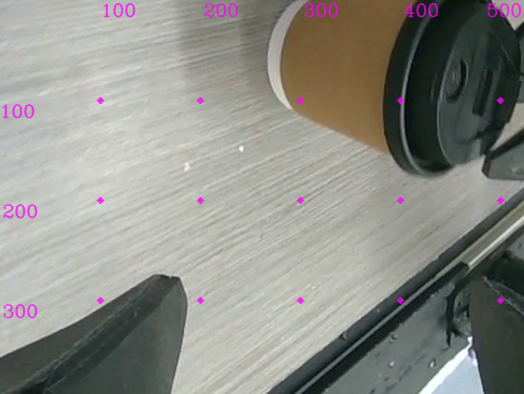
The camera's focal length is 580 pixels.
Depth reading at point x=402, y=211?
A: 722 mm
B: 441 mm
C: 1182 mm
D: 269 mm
B
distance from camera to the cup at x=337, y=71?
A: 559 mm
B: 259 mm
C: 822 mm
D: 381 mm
B
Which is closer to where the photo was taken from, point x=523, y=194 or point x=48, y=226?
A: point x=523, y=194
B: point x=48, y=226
B
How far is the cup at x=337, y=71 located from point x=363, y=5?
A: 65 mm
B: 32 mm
B
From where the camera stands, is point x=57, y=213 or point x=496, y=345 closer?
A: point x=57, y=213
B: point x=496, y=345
B
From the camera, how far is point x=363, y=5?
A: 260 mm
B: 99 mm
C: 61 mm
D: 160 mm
A
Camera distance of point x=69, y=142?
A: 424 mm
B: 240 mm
B
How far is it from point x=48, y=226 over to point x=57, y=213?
6 mm
